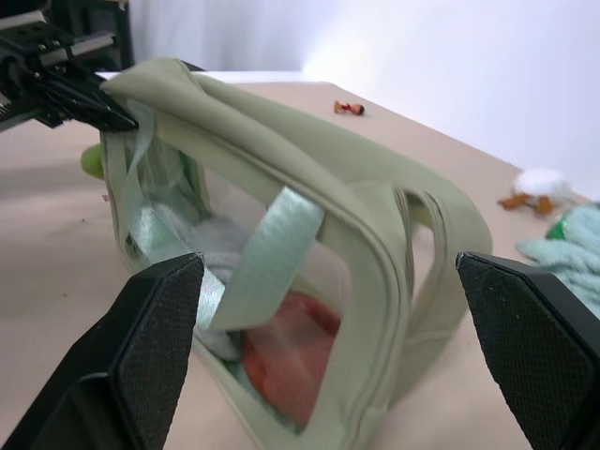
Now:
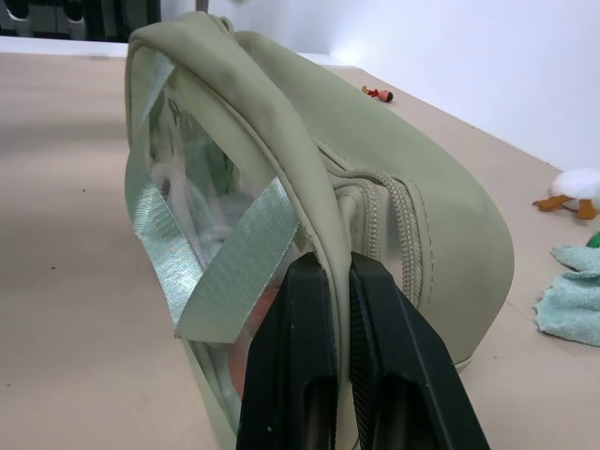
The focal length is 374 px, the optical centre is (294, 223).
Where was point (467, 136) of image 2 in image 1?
[435, 142]
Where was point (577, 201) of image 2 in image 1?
[536, 198]
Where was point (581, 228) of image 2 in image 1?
[541, 222]
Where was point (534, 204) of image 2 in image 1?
[499, 203]
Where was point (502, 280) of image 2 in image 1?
hidden
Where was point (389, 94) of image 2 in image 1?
[360, 107]
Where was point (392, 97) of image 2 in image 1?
[363, 109]
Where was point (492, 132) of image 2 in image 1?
[458, 137]
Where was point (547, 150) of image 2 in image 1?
[508, 152]
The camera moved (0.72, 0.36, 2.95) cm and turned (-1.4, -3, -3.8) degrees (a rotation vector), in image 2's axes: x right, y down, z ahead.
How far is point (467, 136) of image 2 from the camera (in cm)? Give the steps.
In image 1: (435, 142)
Lens distortion: small
Corrected for the turn = (435, 142) rotated by (1.4, 3, 3.8) degrees = (464, 141)
Disparity in y = 141 - 136 = 5 px, too small to triangulate
Estimated depth ≈ 66.6 cm
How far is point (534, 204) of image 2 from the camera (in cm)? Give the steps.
In image 1: (499, 203)
Lens distortion: small
Corrected for the turn = (499, 203) rotated by (1.4, 3, 3.8) degrees = (527, 208)
Disparity in x = 527 - 534 = -7 px, too small to triangulate
Estimated depth ≈ 47.2 cm
